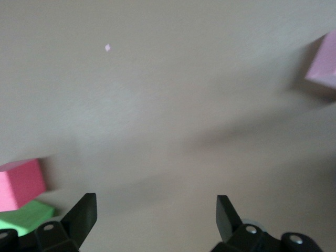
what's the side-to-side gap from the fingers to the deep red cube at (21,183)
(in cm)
Maybe 22 cm left.
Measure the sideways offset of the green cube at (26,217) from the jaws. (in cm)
22 cm left.
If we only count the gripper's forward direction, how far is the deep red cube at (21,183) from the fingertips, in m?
About 0.14 m along the axis.
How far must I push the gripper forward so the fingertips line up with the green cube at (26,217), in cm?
The green cube at (26,217) is 15 cm ahead.
